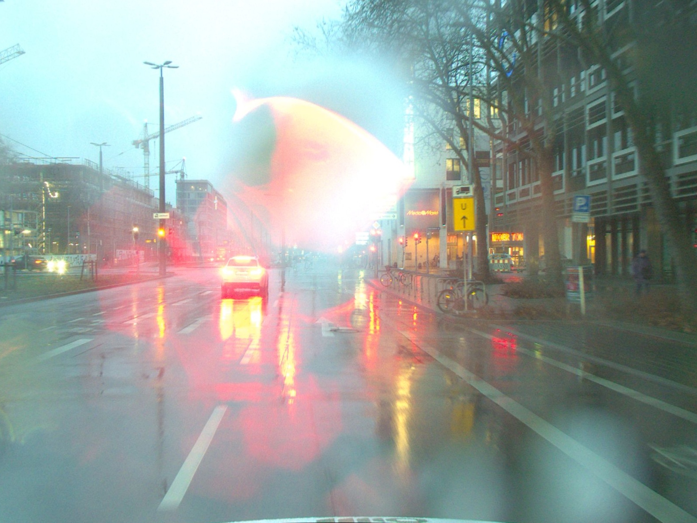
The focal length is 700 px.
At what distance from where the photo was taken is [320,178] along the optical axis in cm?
5103

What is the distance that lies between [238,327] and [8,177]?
33.2 feet

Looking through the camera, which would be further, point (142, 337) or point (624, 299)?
point (142, 337)

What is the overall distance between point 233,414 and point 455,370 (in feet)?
44.6

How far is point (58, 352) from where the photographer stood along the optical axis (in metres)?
11.2

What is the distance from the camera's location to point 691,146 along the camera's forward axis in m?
26.2

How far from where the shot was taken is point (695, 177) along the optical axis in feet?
78.8

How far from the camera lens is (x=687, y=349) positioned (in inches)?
482

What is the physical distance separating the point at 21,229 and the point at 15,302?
104ft

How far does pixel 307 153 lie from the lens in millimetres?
50723

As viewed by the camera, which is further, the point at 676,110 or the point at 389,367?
the point at 389,367

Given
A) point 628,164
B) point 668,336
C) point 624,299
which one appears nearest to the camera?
point 668,336

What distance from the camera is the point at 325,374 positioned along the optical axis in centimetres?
5110

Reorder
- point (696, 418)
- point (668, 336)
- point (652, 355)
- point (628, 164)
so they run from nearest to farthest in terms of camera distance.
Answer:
point (696, 418)
point (652, 355)
point (668, 336)
point (628, 164)

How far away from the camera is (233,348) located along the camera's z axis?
2848cm

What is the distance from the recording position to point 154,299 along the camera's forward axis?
5013 cm

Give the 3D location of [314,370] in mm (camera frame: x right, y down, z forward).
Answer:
(-2505, 7567, 51165)

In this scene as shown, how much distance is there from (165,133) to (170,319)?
12664 millimetres

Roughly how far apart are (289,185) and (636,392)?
1709 inches

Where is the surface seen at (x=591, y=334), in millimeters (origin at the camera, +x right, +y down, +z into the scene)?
(6045, 1731, 17645)

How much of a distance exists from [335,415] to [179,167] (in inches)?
798

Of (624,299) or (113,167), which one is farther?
(113,167)

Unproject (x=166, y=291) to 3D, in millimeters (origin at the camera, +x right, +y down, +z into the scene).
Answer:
(-13072, 2026, 50168)
